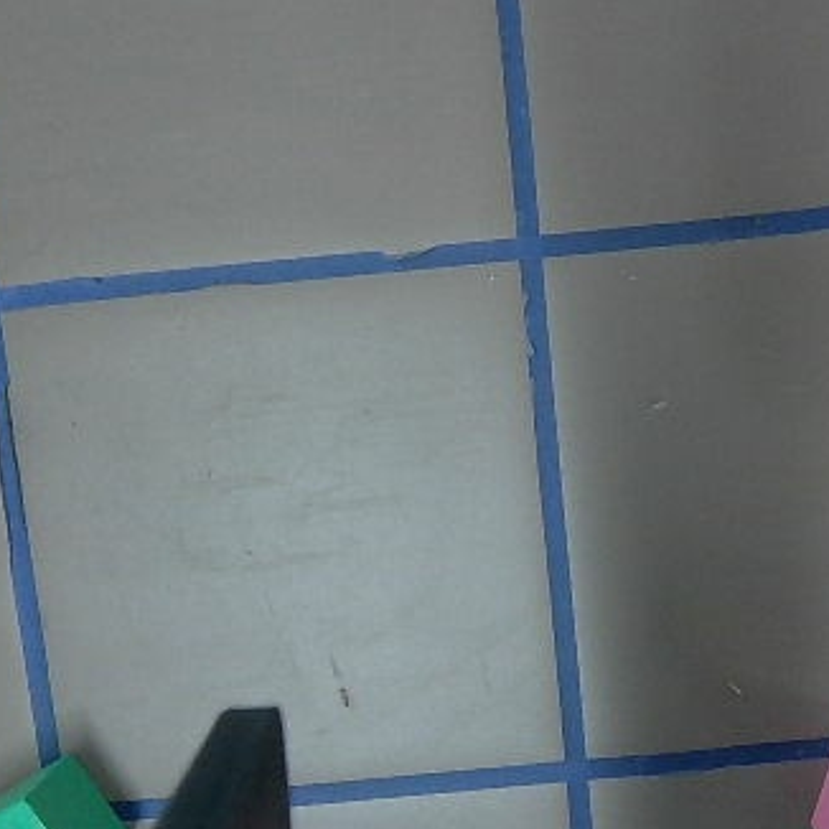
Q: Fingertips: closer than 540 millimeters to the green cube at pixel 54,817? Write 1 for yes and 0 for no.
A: 1
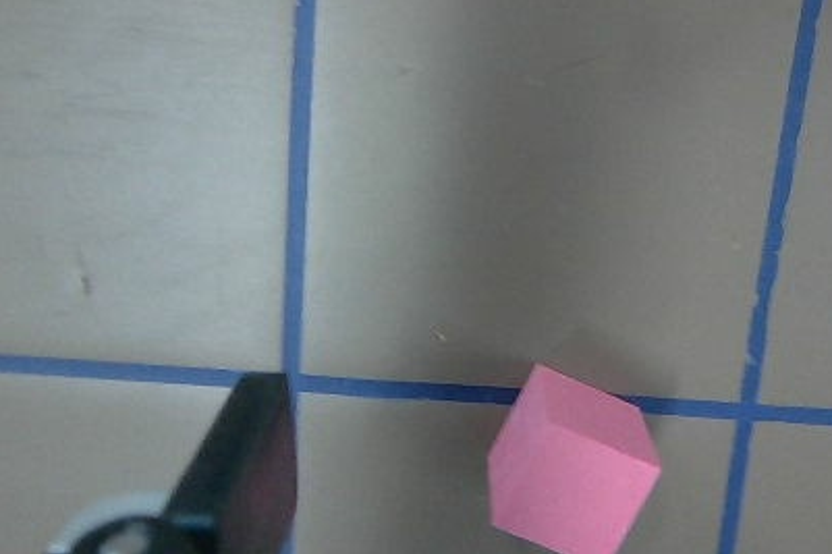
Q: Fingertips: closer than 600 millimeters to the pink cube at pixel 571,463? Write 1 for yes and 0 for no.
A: 1
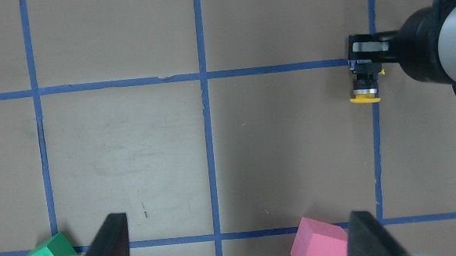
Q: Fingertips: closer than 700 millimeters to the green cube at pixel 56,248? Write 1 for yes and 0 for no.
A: 1
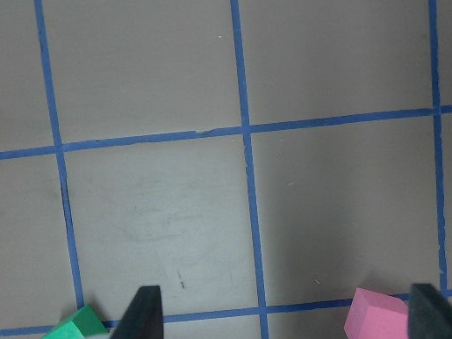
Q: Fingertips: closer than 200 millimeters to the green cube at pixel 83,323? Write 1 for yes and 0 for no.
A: 0
